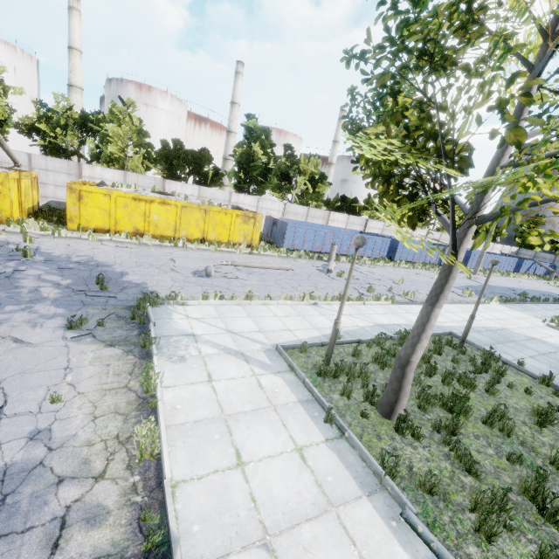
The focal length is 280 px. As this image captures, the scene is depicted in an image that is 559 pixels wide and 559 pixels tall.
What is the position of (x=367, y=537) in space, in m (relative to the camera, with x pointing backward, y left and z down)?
(-3.59, -1.13, 3.31)

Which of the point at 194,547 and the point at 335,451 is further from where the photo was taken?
the point at 335,451

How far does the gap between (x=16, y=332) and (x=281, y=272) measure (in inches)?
449

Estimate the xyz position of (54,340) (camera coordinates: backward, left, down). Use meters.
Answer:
(-6.23, 5.01, 1.35)

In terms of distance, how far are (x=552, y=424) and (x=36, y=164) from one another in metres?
29.4

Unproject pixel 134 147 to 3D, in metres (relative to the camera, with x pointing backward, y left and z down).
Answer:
(-24.19, 12.59, -11.45)

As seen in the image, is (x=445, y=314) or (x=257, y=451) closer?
(x=257, y=451)

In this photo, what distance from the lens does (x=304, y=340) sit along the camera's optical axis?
8.48 m

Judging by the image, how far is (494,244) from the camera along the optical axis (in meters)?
48.6

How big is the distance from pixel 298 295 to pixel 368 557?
9.48 m

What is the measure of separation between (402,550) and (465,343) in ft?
30.0

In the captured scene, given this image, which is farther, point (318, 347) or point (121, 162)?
point (121, 162)

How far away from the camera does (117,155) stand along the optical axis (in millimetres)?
23750

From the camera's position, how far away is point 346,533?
11.8 feet

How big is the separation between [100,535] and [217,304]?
6.97 meters

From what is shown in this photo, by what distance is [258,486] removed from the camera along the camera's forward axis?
13.0 ft

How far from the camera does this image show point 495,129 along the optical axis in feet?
11.1

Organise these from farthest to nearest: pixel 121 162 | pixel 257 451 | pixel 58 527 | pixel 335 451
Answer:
pixel 121 162
pixel 335 451
pixel 257 451
pixel 58 527

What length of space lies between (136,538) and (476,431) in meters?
6.48

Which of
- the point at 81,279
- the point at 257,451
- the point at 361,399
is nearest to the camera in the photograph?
the point at 257,451

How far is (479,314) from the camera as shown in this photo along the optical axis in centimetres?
1516

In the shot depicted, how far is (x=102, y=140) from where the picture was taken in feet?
75.8

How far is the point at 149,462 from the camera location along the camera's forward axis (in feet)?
13.1
